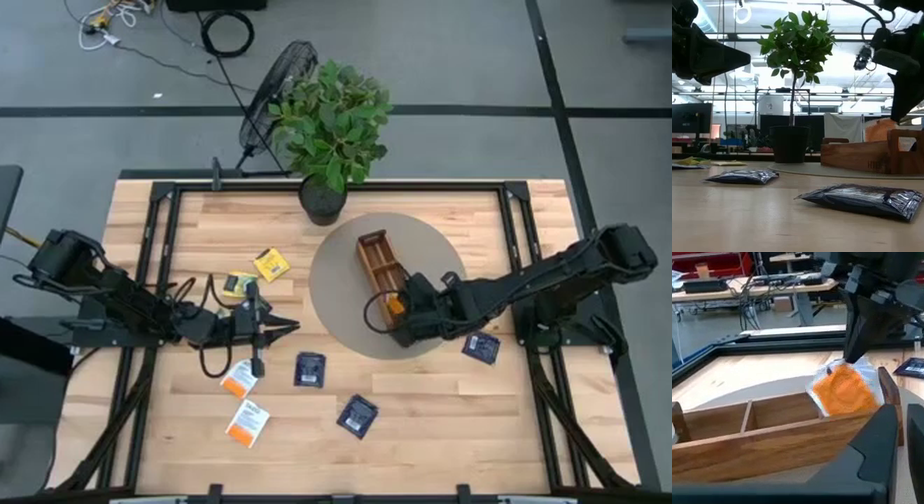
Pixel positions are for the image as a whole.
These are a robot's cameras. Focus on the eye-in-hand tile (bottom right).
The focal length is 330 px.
- What's the camera's distance to the spot at pixel (674, 476) (cm)?
- 34.7cm.
- What distance separates the tray at (748, 436) from the camera (cm)?
- 33.3cm.
- Can you tell how far the spot at pixel (893, 365) is from the camera (cm)?
- 53.5cm.
- Which lies at the greater depth: the spot at pixel (891, 363) or the spot at pixel (716, 444)?
- The spot at pixel (891, 363).
